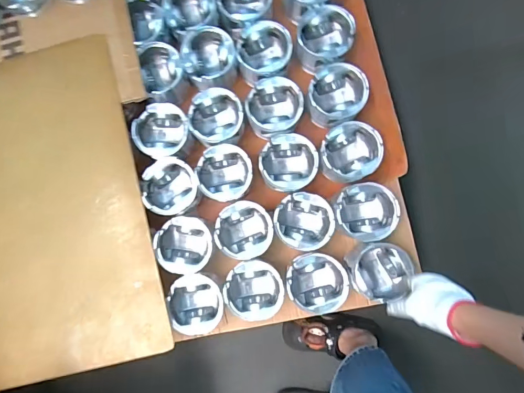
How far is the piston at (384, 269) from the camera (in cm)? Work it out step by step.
Opposite edges: (348, 271), (415, 271)
Actual size ≈ 13.2 cm
Size in pixels = 415 - 348 = 67 px
Focal length ≈ 390 px
Depth = focal length * actual size / size in pixels = 390 * 13.2 / 67 = 76.8 cm
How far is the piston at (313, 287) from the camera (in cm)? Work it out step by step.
Opposite edges: (285, 282), (349, 282)
Actual size ≈ 12.4 cm
Size in pixels = 349 - 285 = 64 px
Depth = focal length * actual size / size in pixels = 390 * 12.4 / 64 = 75.6 cm
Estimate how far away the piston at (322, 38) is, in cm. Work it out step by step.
Opposite edges: (313, 8), (313, 73)
Actual size ≈ 13.6 cm
Size in pixels = 73 - 8 = 65 px
Depth = focal length * actual size / size in pixels = 390 * 13.6 / 65 = 81.6 cm
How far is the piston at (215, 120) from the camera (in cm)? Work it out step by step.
Opposite edges: (215, 87), (215, 144)
Actual size ≈ 12.0 cm
Size in pixels = 144 - 87 = 57 px
Depth = focal length * actual size / size in pixels = 390 * 12.0 / 57 = 82.1 cm
